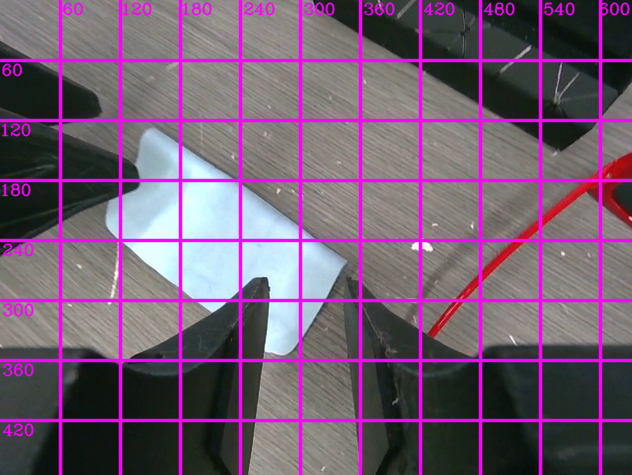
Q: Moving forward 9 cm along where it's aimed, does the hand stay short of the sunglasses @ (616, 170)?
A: No
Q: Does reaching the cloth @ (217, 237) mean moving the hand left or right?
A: Left
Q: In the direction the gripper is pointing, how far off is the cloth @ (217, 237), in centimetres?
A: Roughly 5.9 cm
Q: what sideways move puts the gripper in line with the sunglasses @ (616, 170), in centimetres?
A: Right 13.2 cm
